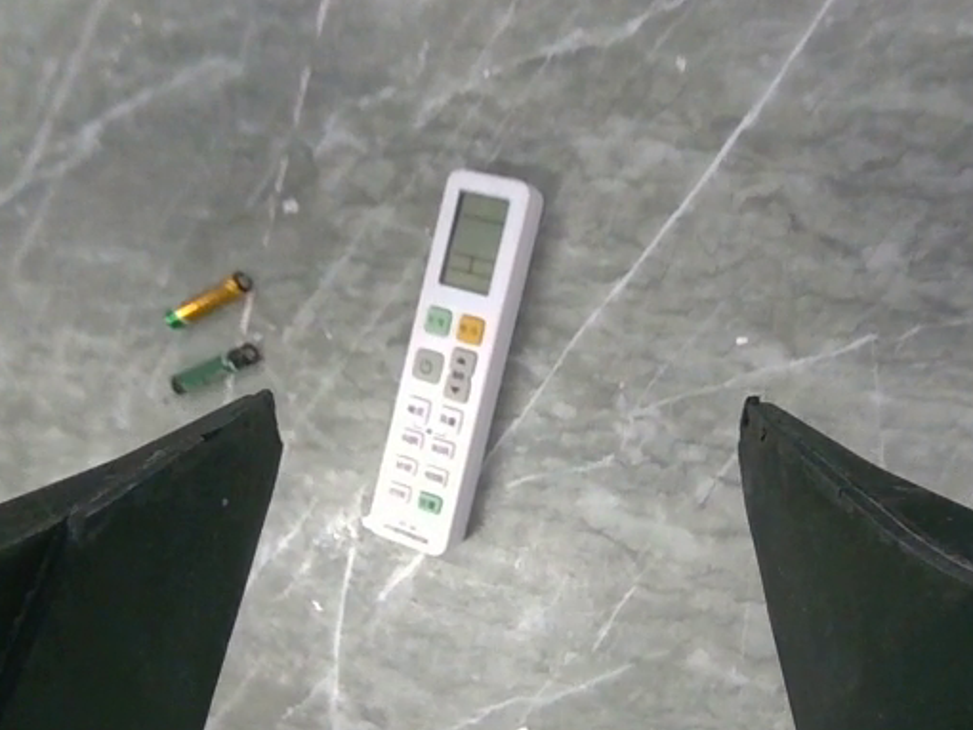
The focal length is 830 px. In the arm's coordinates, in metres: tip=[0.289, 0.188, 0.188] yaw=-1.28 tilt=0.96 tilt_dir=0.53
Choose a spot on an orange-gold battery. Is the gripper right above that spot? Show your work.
Orange-gold battery: at (231, 288)
Going straight down, the gripper lands at: (673, 383)
Error right in the picture ≈ -0.193 m
Error up in the picture ≈ 0.040 m
Picture right, in the arm's axes = (cos(yaw), sin(yaw)) = (cos(-1.28), sin(-1.28)) = (0.287, -0.958)
Picture up, in the arm's axes = (-sin(yaw), cos(yaw)) = (0.958, 0.287)
Move = error right × picture right + error up × picture up = -0.193 × (0.287, -0.958) + 0.040 × (0.958, 0.287) = (-0.017, 0.196) m
Goal = tip + move = (0.289, 0.188) + (-0.017, 0.196) = (0.272, 0.384) m
Length of the move = √((-0.017)² + 0.196²) = 0.197 m
Lined up (within 0.02 m)? 0.197 ≥ 0.02, so no
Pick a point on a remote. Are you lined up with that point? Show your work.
Remote: at (489, 212)
Going straight down, the gripper lands at: (673, 383)
Error right in the picture ≈ -0.066 m
Error up in the picture ≈ 0.066 m
Picture right, in the arm's axes = (cos(yaw), sin(yaw)) = (cos(-1.28), sin(-1.28)) = (0.287, -0.958)
Picture up, in the arm's axes = (-sin(yaw), cos(yaw)) = (0.958, 0.287)
Move = error right × picture right + error up × picture up = -0.066 × (0.287, -0.958) + 0.066 × (0.958, 0.287) = (0.044, 0.082) m
Goal = tip + move = (0.289, 0.188) + (0.044, 0.082) = (0.333, 0.270) m
Length of the move = √(0.044² + 0.082²) = 0.093 m
Lined up (within 0.02 m)? 0.093 ≥ 0.02, so no
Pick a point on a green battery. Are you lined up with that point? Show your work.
Green battery: at (243, 355)
Going straight down, the gripper lands at: (673, 383)
Error right in the picture ≈ -0.188 m
Error up in the picture ≈ 0.010 m
Picture right, in the arm's axes = (cos(yaw), sin(yaw)) = (cos(-1.28), sin(-1.28)) = (0.287, -0.958)
Picture up, in the arm's axes = (-sin(yaw), cos(yaw)) = (0.958, 0.287)
Move = error right × picture right + error up × picture up = -0.188 × (0.287, -0.958) + 0.010 × (0.958, 0.287) = (-0.044, 0.183) m
Goal = tip + move = (0.289, 0.188) + (-0.044, 0.183) = (0.245, 0.371) m
Length of the move = √((-0.044)² + 0.183²) = 0.188 m
Lined up (within 0.02 m)? 0.188 ≥ 0.02, so no
